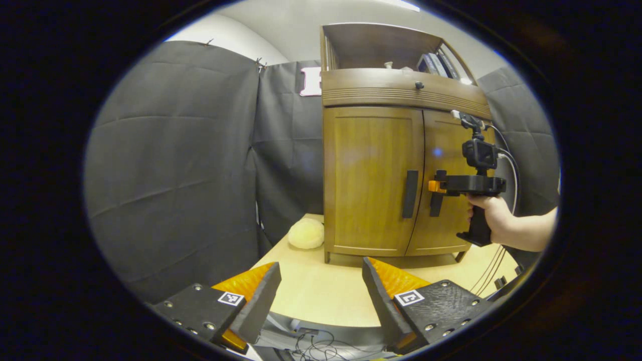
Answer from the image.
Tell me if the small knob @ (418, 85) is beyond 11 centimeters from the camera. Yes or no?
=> yes
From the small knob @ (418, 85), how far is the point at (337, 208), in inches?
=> roughly 16.9 inches
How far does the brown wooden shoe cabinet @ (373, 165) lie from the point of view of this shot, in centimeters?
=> roughly 36.5 centimeters
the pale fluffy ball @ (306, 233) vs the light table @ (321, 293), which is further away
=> the pale fluffy ball
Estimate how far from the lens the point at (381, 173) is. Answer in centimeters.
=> roughly 36.3 centimeters
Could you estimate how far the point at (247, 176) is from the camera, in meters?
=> roughly 0.780 meters
